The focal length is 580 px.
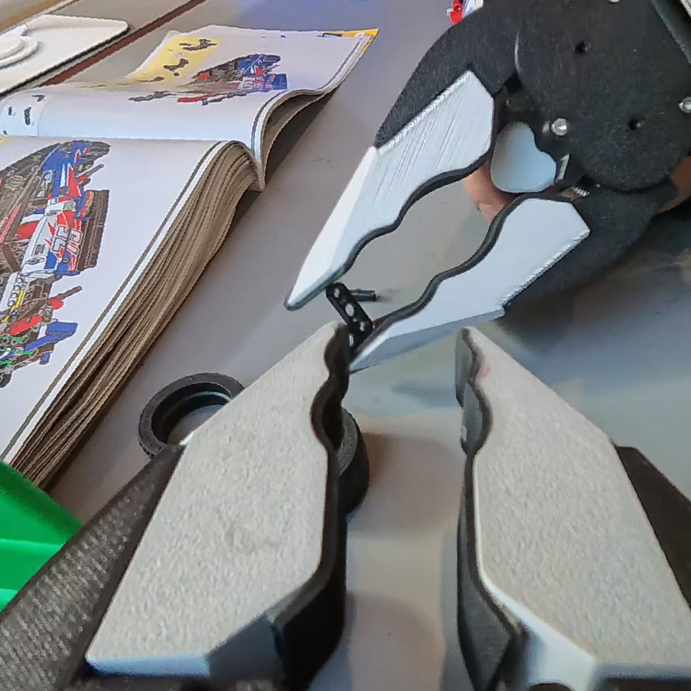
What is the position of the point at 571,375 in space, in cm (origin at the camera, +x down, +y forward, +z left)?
(1.3, 22.2, -9.2)

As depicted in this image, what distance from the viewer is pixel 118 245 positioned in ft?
0.942

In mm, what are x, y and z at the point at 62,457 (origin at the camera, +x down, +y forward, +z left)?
(45, 231, 106)

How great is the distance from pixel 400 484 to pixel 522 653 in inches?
5.45

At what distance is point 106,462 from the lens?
9.19 inches

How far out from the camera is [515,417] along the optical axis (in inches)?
3.82

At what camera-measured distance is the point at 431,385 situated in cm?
23.2

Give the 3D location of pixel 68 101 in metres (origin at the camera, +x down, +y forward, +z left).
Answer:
(-0.154, 0.407, 0.175)

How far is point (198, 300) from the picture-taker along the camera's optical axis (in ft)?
0.977

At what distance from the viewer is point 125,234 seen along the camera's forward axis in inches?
11.45

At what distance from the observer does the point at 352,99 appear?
1.443 ft

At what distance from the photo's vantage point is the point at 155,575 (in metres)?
0.074
